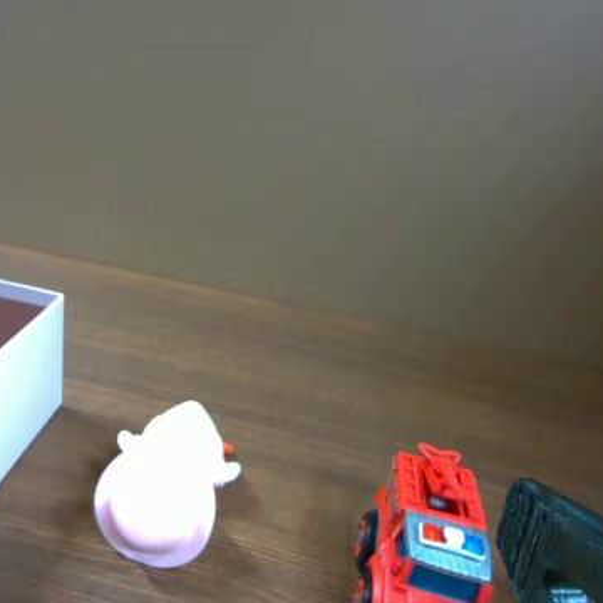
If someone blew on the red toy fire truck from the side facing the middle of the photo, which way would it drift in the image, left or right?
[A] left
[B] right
[B]
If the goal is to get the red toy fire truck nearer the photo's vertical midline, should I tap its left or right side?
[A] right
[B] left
[A]
